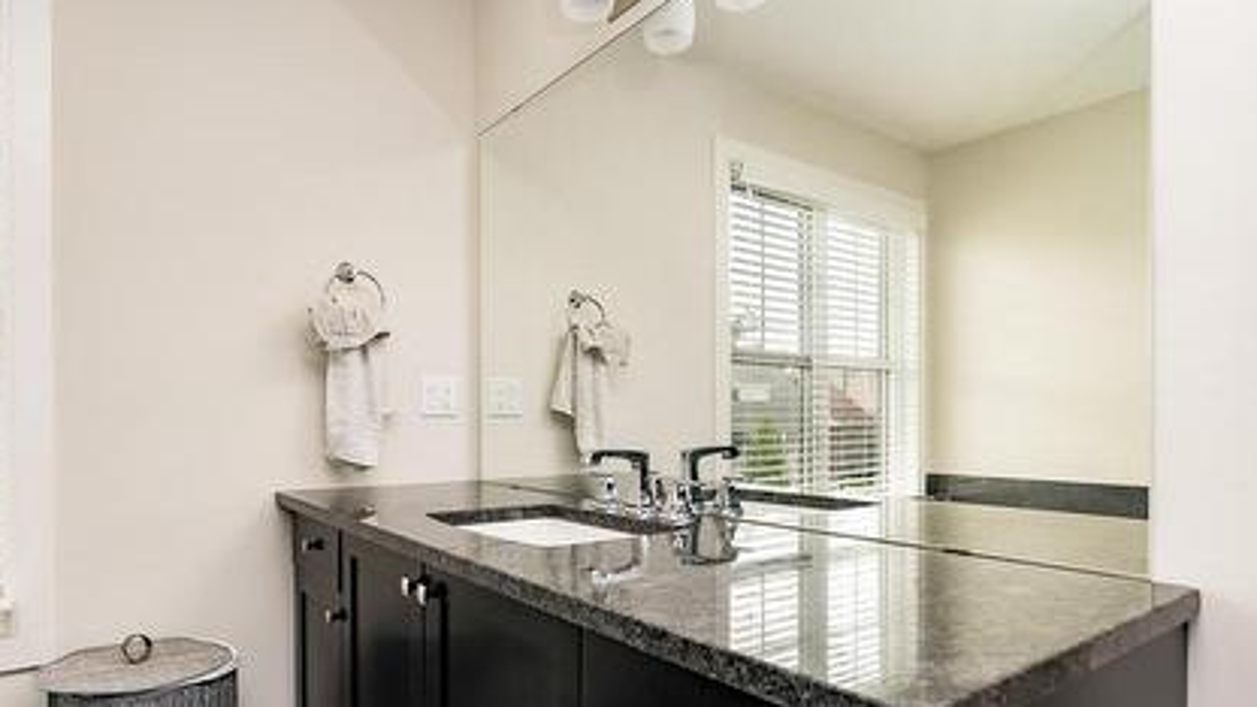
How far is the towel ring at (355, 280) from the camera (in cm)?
196.6
